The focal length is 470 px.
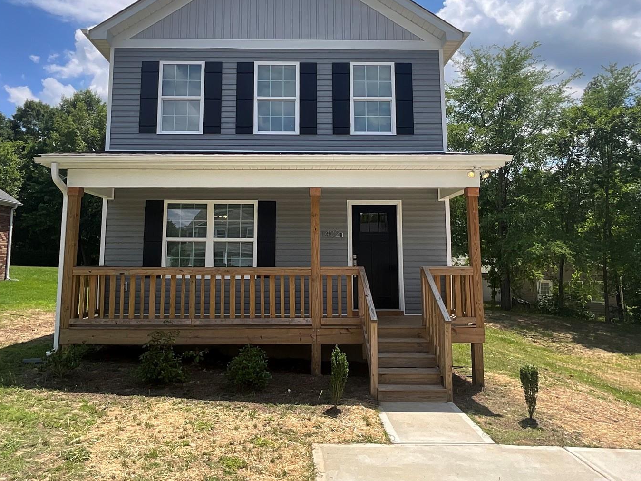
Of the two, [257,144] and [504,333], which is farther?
[504,333]

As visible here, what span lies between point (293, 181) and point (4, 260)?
1828 cm

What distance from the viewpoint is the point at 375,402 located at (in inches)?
261

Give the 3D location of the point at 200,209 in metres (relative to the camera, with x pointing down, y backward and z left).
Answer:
(-0.64, -9.16, 2.42)

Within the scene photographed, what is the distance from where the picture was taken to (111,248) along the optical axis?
9.04 m

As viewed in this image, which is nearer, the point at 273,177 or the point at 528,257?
the point at 273,177

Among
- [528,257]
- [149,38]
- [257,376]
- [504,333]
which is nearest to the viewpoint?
[257,376]

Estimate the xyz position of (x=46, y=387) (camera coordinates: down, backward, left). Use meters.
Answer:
(2.03, -6.42, 3.82)

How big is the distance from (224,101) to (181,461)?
6951 millimetres

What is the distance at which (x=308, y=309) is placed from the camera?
893 centimetres

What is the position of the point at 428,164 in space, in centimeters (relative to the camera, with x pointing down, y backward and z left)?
(-126, -762, -173)

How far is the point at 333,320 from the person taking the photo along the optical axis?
7754mm

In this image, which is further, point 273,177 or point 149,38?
point 149,38

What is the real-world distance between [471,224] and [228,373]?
14.9 feet

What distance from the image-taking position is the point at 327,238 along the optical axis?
936cm

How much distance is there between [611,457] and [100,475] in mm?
4957

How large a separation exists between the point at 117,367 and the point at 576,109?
19.7 metres

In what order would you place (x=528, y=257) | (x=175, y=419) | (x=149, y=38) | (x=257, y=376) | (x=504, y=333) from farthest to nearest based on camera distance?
(x=528, y=257), (x=504, y=333), (x=149, y=38), (x=257, y=376), (x=175, y=419)

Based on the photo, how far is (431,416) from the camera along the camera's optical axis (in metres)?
6.23

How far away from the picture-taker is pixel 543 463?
489 cm

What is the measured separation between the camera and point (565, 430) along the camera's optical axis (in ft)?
19.5

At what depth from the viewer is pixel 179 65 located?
30.6 feet

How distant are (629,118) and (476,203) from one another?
15035 mm
